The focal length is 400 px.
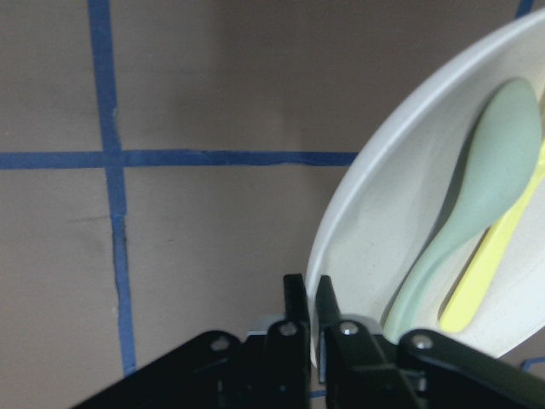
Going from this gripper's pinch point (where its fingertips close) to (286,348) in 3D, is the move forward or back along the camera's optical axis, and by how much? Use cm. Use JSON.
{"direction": "back", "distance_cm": 5.6}

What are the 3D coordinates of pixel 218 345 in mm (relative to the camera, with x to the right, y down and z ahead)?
(-16, 37, 105)

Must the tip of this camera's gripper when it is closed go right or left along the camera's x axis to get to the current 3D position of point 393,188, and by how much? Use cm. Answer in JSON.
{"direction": "right", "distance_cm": 3.1}

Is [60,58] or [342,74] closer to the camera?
[60,58]

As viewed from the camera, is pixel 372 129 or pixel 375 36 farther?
pixel 372 129

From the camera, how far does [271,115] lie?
237 millimetres

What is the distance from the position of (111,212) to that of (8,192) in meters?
0.055

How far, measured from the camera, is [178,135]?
23.0cm

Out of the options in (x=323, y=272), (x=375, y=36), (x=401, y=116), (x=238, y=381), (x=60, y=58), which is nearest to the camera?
(x=238, y=381)

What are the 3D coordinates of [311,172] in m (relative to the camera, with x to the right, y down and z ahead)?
(0.021, -0.020, 0.262)

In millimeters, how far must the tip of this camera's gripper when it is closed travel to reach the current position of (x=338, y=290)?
15

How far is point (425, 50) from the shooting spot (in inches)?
9.46

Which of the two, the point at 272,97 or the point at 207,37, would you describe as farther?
the point at 272,97

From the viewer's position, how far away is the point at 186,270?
275 mm

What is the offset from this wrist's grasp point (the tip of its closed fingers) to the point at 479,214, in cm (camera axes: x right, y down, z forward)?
(6.9, -3.4, 0.1)

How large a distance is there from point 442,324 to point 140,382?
169 millimetres

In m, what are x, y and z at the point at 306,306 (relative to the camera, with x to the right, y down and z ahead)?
(0.009, 0.034, 0.131)

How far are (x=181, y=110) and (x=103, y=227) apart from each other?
8.9 centimetres

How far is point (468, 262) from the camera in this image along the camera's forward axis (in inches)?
7.71

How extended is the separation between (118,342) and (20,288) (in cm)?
7.8

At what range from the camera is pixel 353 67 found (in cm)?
23.5

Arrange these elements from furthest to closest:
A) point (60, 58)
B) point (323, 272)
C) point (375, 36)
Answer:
point (375, 36) > point (60, 58) > point (323, 272)

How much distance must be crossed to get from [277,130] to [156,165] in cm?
7.5

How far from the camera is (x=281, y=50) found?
0.220 m

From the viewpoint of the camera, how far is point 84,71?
0.664 ft

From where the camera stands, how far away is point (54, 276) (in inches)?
9.99

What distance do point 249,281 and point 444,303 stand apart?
138 millimetres
